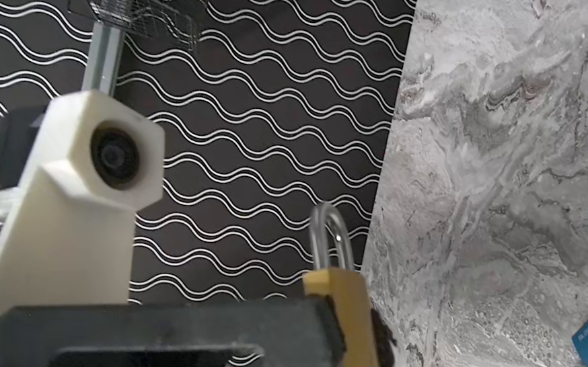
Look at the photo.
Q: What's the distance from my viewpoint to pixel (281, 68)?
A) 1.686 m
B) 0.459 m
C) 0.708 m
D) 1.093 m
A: C) 0.708 m
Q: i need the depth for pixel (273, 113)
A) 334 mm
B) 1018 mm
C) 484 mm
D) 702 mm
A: D) 702 mm
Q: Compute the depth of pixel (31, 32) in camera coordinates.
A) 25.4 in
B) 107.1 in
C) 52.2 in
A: A) 25.4 in
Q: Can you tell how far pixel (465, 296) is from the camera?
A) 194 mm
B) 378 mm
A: B) 378 mm
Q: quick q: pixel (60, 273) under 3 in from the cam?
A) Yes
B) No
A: B) No
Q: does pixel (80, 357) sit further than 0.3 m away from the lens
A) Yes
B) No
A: B) No
